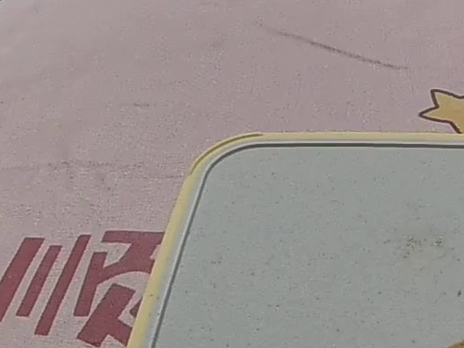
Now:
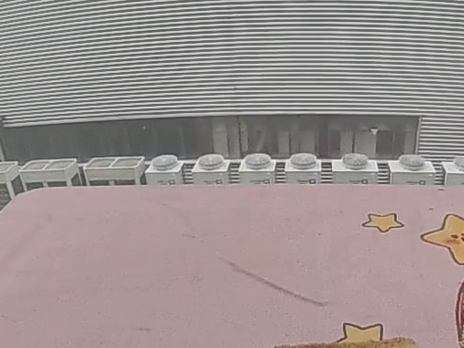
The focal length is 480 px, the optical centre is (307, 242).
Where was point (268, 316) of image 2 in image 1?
[320, 80]
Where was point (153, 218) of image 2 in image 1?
out of view
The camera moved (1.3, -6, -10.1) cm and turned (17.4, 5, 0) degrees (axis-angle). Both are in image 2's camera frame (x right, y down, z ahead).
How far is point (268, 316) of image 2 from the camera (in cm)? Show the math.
In image 1: (320, 80)
Lens distortion: too large to triangulate
Depth ~ 34.2 cm
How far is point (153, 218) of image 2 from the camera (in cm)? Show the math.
In image 1: out of view, so can't triangulate
Depth ~ 45.9 cm
